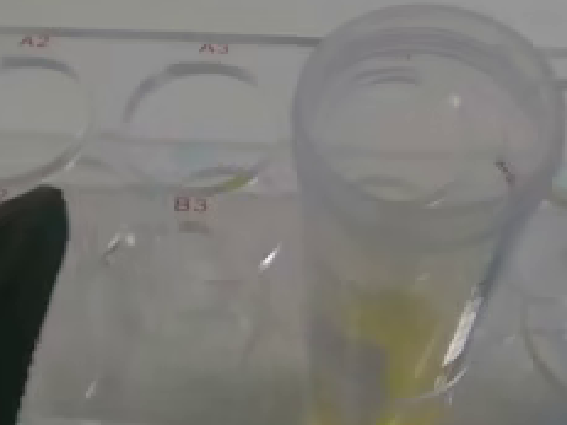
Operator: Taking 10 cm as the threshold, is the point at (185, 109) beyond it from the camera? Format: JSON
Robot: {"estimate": true}
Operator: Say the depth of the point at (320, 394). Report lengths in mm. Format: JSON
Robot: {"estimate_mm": 193}
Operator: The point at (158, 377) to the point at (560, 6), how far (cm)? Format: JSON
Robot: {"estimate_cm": 17.4}
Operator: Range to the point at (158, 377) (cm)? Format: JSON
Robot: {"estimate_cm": 19.8}
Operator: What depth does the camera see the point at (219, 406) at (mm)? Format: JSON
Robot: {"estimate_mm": 194}
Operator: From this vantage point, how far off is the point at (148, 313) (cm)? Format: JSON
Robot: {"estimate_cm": 20.5}
